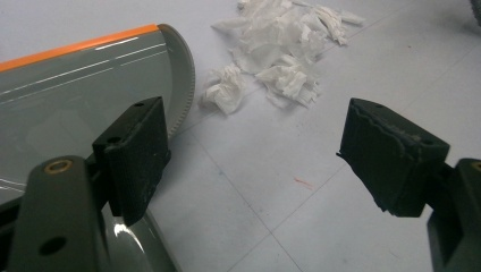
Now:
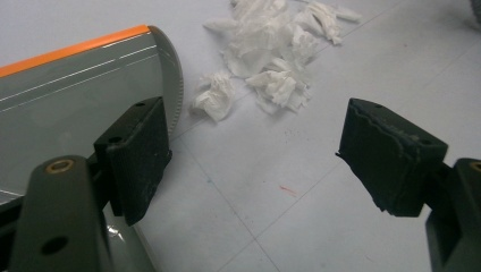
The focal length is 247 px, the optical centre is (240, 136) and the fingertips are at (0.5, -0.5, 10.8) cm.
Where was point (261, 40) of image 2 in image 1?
[271, 35]
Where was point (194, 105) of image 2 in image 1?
[205, 97]
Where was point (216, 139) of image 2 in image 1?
[227, 132]
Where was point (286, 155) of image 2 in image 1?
[299, 148]
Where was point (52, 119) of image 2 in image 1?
[57, 111]
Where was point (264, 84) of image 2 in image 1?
[275, 78]
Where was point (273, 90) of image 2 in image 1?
[284, 83]
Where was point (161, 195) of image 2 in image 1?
[171, 187]
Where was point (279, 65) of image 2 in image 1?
[288, 61]
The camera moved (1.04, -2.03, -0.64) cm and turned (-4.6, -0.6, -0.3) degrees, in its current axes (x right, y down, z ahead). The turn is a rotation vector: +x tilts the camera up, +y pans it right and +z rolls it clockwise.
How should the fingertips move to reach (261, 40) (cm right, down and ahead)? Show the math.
In image 1: (271, 35)
Lens distortion: small
Without the rotation = (271, 35) rotated by (4.6, 0.6, 0.3) degrees = (275, 11)
Shift in y = 11 - 40 = -29 px
Pixels from centre = 11 - 136 = -125 px
Depth = (focal length * move down - pixels from centre * move ahead) / shift = (247 * (-2.03) - (-125) * (-0.64)) / (-29) = (-501.41 - 80) / (-29) = -581.41 / (-29) = 20.0 cm
Right of the camera = (x - centre x) * depth / focal length = (261 - 240) * 20.0 / 247 = 1.7 cm
Down from the camera = (y - centre y) * depth / focal length = (40 - 136) * 20.0 / 247 = -7.8 cm
From the fingertips = (right, down, depth) - fingertips = (1.7, -7.8, 20.0) - (0.5, -0.5, 10.8) = (1.2, -7.3, 9.2) cm
Between the fingers? no
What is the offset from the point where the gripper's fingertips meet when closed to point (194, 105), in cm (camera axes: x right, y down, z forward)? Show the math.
In image 1: (205, 97)
Lens distortion: small
Without the rotation = (205, 97) rotated by (4.6, 0.6, 0.3) degrees = (207, 76)
Shift in y = 76 - 105 = -29 px
Pixels from centre = 76 - 136 = -60 px
Depth = (focal length * move down - pixels from centre * move ahead) / shift = (247 * (-2.03) - (-60) * (-0.64)) / (-29) = (-501.41 - 38.4) / (-29) = -539.81 / (-29) = 18.6 cm
Right of the camera = (x - centre x) * depth / focal length = (194 - 240) * 18.6 / 247 = -3.5 cm
Down from the camera = (y - centre y) * depth / focal length = (105 - 136) * 18.6 / 247 = -2.3 cm
From the fingertips = (right, down, depth) - fingertips = (-3.5, -2.3, 18.6) - (0.5, -0.5, 10.8) = (-4.0, -1.8, 7.8) cm
Between the fingers? no
